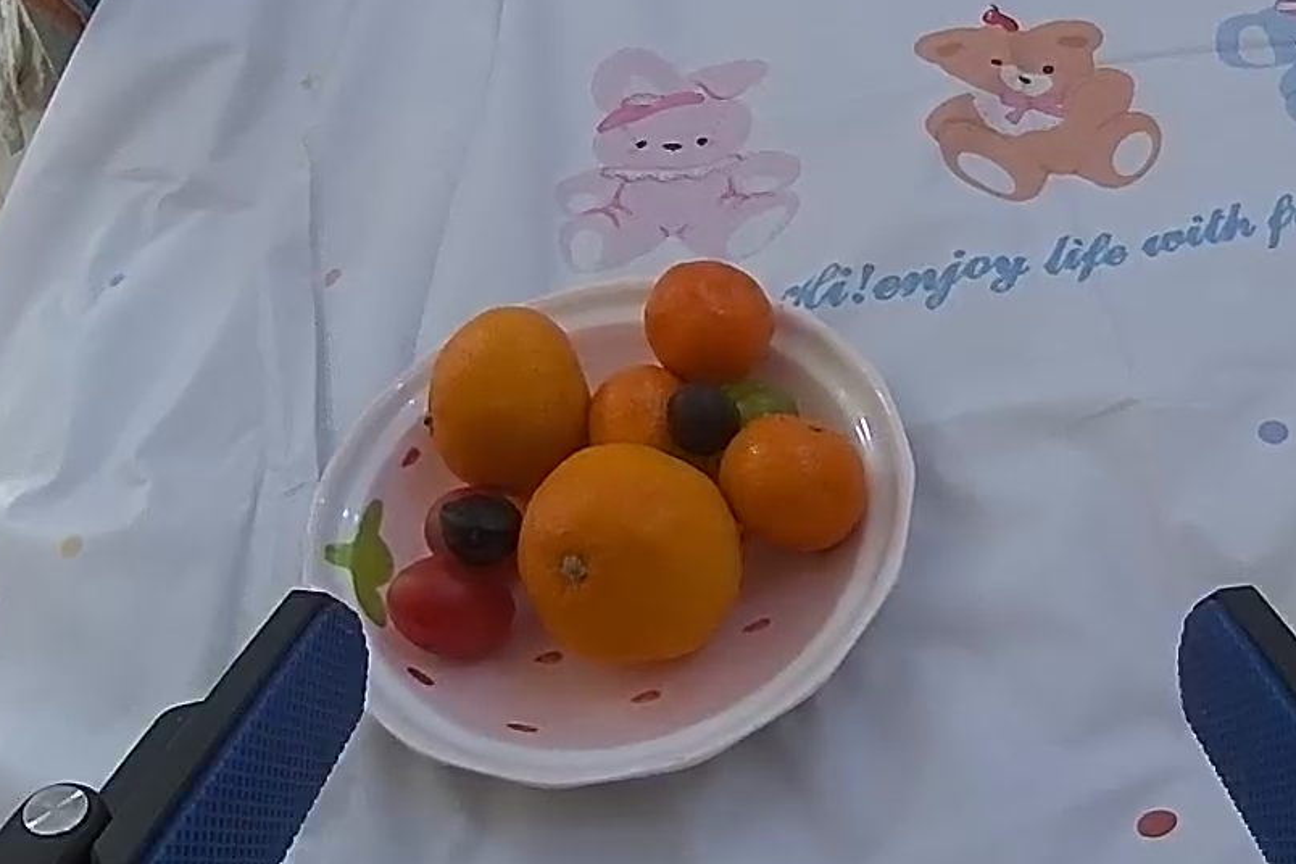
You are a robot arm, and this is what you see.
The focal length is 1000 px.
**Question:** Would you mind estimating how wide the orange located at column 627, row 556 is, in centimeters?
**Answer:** 6.2 cm

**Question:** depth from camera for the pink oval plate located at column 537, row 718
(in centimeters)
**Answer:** 26.5 cm

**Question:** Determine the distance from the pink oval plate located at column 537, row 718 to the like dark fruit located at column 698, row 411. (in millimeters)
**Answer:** 104 mm

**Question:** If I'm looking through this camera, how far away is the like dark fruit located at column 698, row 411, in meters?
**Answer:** 0.301 m

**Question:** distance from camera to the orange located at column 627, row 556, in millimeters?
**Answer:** 255 mm

